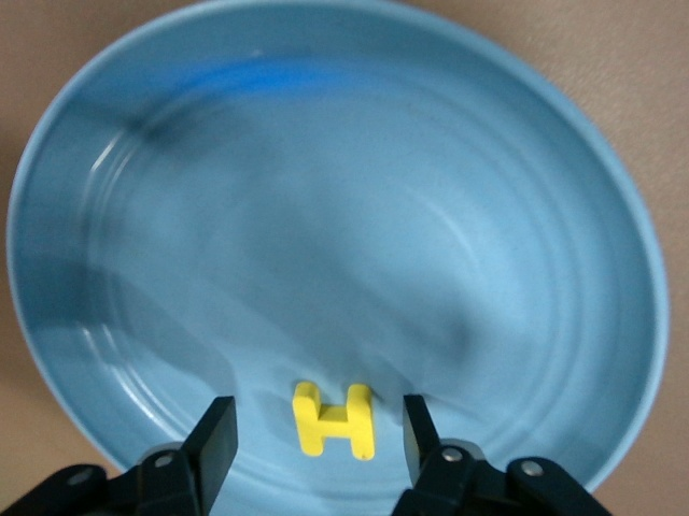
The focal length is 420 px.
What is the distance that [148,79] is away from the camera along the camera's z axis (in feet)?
0.351

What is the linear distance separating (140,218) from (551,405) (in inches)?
5.92

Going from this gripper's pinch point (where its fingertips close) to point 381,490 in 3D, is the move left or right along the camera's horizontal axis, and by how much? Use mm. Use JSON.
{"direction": "right", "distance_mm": 25}

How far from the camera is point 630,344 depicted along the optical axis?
0.115 meters

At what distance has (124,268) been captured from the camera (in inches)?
5.74

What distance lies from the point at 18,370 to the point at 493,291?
20.6cm

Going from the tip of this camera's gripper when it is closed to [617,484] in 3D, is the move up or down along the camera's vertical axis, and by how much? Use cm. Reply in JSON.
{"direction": "down", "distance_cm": 2.5}

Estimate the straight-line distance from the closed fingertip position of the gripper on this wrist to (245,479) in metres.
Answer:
0.048

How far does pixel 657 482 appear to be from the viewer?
0.502ft

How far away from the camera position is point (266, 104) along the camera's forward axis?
115 millimetres

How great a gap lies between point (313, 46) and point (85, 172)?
0.079m

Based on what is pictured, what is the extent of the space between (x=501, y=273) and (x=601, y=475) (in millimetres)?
68

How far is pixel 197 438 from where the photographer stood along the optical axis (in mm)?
124

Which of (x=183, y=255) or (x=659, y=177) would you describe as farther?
(x=183, y=255)

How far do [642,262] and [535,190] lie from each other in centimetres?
3.1

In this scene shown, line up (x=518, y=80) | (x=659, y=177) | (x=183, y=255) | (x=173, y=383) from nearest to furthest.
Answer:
(x=518, y=80), (x=659, y=177), (x=183, y=255), (x=173, y=383)

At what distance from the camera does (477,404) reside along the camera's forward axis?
0.484ft

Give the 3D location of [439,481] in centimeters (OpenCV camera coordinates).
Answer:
(2.2, 5.4, 10.0)

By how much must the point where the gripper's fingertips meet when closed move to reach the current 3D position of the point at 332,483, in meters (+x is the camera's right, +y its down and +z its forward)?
(0.005, 0.033, 0.008)

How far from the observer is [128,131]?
11.9 centimetres

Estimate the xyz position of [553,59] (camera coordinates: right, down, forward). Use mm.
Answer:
(53, -52, 106)

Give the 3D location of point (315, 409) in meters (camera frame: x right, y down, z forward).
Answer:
(-0.011, 0.055, 0.152)

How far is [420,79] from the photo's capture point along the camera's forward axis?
0.103 m

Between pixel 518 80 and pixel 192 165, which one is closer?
pixel 518 80

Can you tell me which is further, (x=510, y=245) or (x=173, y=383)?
(x=173, y=383)

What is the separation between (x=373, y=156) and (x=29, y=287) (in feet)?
0.391

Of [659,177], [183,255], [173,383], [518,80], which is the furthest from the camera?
[173,383]
